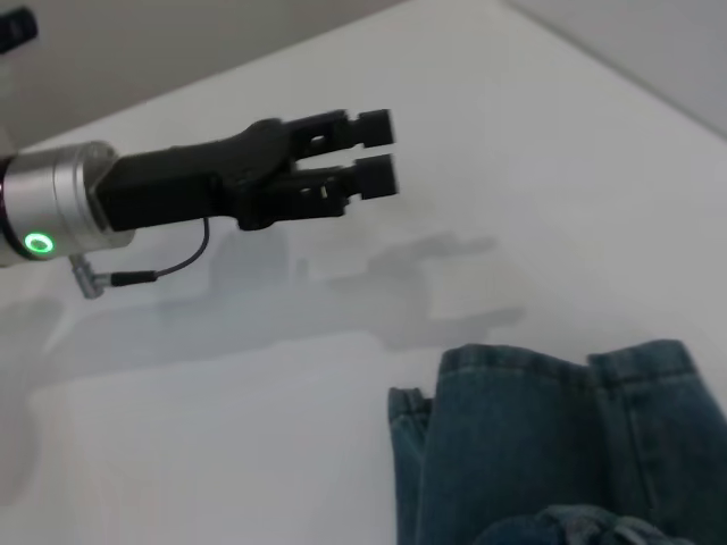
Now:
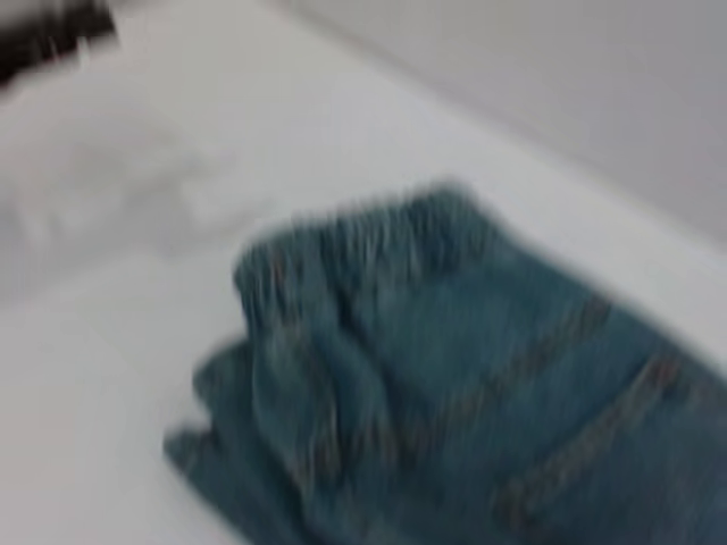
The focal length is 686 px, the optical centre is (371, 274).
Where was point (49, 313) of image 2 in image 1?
[280, 313]
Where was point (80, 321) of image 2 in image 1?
[307, 326]
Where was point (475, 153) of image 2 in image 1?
out of view
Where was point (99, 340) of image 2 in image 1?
[324, 350]
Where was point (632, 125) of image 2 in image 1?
out of view
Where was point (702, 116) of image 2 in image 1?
out of view
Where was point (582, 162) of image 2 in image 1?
out of view
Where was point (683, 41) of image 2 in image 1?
out of view
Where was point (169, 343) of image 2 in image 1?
[393, 367]
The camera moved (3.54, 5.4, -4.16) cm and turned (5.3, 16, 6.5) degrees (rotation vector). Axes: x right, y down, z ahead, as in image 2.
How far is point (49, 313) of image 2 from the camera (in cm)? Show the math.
In image 1: (280, 313)
Lens distortion: small
With the camera's turn undone = (280, 313) rotated by (-5.3, -16, -6.5) degrees = (80, 406)
Parallax in y = 406 - 313 = 93 px
Pixels from centre = 406 - 274 = 132 px
Depth = (focal length × move down - pixels from centre × move ahead) / parallax = (686 × 5.4 - 132 × (-4.16)) / 93 = (3704.4 - (-549.12)) / 93 = 4253.52 / 93 = 45.7 cm
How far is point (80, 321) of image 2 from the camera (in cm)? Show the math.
In image 1: (307, 326)
Lens distortion: small
With the camera's turn undone = (307, 326) rotated by (-5.3, -16, -6.5) degrees = (112, 416)
Parallax in y = 416 - 321 = 95 px
Pixels from centre = 416 - 274 = 142 px
Depth = (focal length × move down - pixels from centre × move ahead) / parallax = (686 × 5.4 - 142 × (-4.16)) / 95 = (3704.4 - (-590.72)) / 95 = 4295.12 / 95 = 45.2 cm
